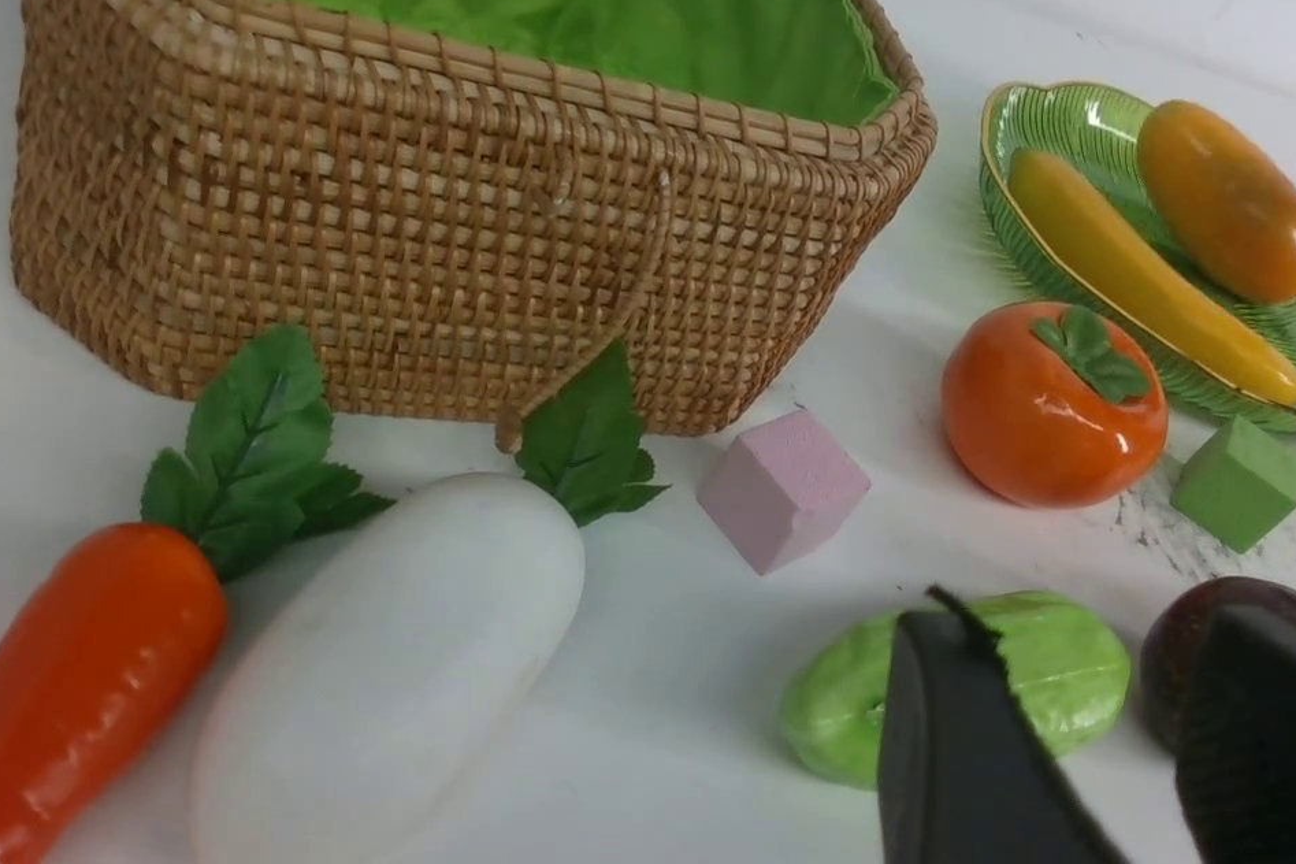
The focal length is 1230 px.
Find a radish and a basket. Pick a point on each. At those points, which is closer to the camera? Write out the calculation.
Radish: pixel (401, 653), depth ≈ 27.6 cm
Basket: pixel (359, 177), depth ≈ 31.6 cm
Comparison: 27.6 < 31.6
Closer: radish
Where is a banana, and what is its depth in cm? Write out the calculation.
Position in the image: (1095, 243)
Opposite edges: (1011, 166), (1290, 405)
Apparent size = √((1290 - 1011)² + (405 - 166)²) = 367 px
True size ≈ 16.1 cm
Distance = focal length × true size / apparent size = 1230 × 16.1 / 367 = 54.0 cm
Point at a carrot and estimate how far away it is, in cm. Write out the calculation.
Position in the image: (103, 653)
Opposite edges: (50, 572), (183, 701)
Apparent size = √((183 - 50)² + (701 - 572)²) = 185 px
True size ≈ 4.1 cm
Distance = focal length × true size / apparent size = 1230 × 4.1 / 185 = 27.3 cm
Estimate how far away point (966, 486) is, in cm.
46.8
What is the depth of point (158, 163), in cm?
30.6
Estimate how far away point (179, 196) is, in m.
0.311
